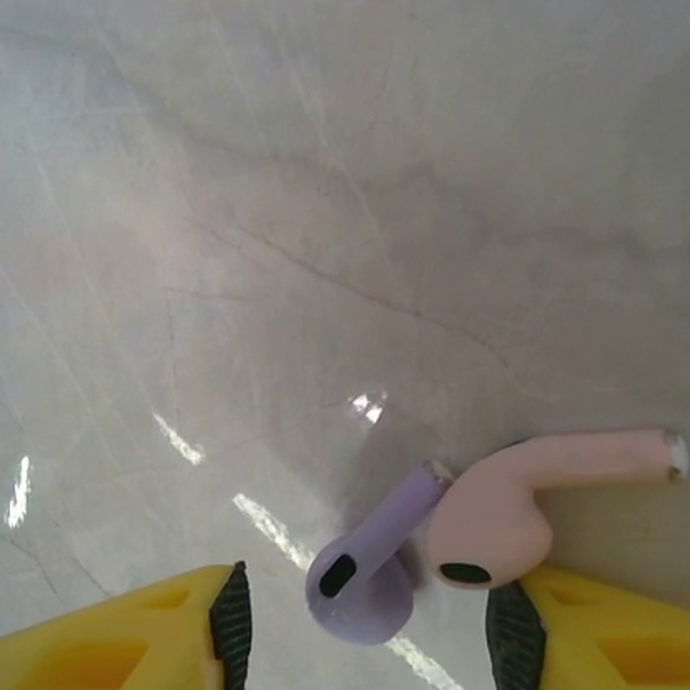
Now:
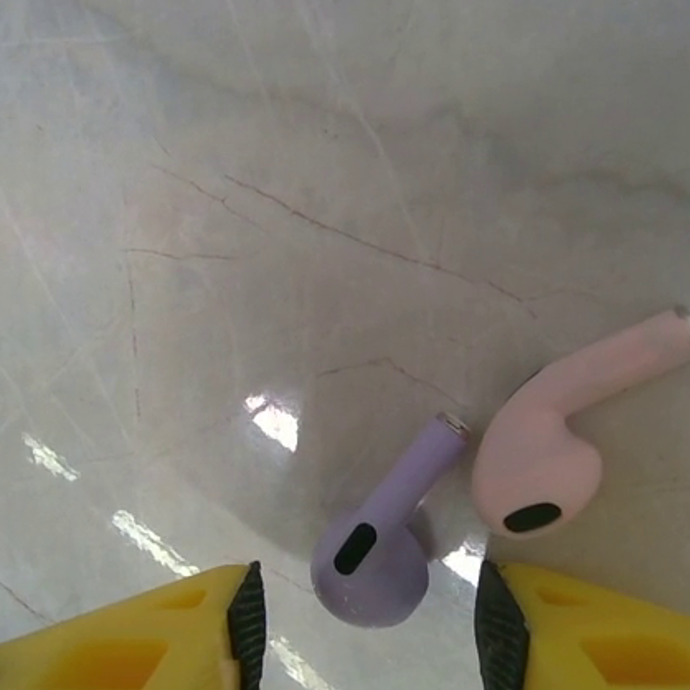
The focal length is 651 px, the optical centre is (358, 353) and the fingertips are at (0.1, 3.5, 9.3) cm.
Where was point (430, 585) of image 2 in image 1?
[415, 611]
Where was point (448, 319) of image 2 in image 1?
[429, 362]
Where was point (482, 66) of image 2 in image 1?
[446, 131]
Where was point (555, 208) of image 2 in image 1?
[522, 262]
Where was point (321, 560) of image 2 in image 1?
[311, 579]
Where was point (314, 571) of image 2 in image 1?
[306, 586]
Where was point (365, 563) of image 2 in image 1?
[346, 590]
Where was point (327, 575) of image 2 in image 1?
[315, 594]
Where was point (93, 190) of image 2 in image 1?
[139, 237]
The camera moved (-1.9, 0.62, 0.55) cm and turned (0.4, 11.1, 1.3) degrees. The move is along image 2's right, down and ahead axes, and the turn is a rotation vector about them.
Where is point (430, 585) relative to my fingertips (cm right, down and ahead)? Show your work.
Same point in image 1: (415, 611)
Lens distortion: small
Without the rotation = (415, 611) rotated by (-0.4, -11.1, -1.3) degrees = (294, 617)
Parallax in x = 294 - 430 = -136 px
Pixels from centre = 294 - 358 = -64 px
Depth = (focal length * move right - pixels from centre * move ahead) / parallax = (651 * (-1.9) - (-64) * 0.55) / (-136) = (-1236.9 - (-35.2)) / (-136) = -1201.7 / (-136) = 8.8 cm
Right of the camera = (x - centre x) * depth / focal length = (430 - 358) * 8.8 / 651 = 1.0 cm
Down from the camera = (y - centre y) * depth / focal length = (585 - 353) * 8.8 / 651 = 3.1 cm
Offset = (right, down, depth) - fingertips = (1.0, 3.1, 8.8) - (0.1, 3.5, 9.3) = (0.9, -0.4, -0.5) cm
Between the fingers? yes
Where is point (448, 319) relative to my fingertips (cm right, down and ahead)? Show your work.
Same point in image 1: (429, 362)
Lens distortion: small
Without the rotation = (429, 362) rotated by (-0.4, -11.1, -1.3) degrees = (303, 366)
Parallax in x = 303 - 448 = -145 px
Pixels from centre = 303 - 358 = -55 px
Depth = (focal length * move right - pixels from centre * move ahead) / parallax = (651 * (-1.9) - (-55) * 0.55) / (-145) = (-1236.9 - (-30.25)) / (-145) = -1206.65 / (-145) = 8.3 cm
Right of the camera = (x - centre x) * depth / focal length = (448 - 358) * 8.3 / 651 = 1.1 cm
Down from the camera = (y - centre y) * depth / focal length = (319 - 353) * 8.3 / 651 = -0.4 cm
Offset = (right, down, depth) - fingertips = (1.1, -0.4, 8.3) - (0.1, 3.5, 9.3) = (1.0, -3.9, -1.0) cm
Between the fingers? no
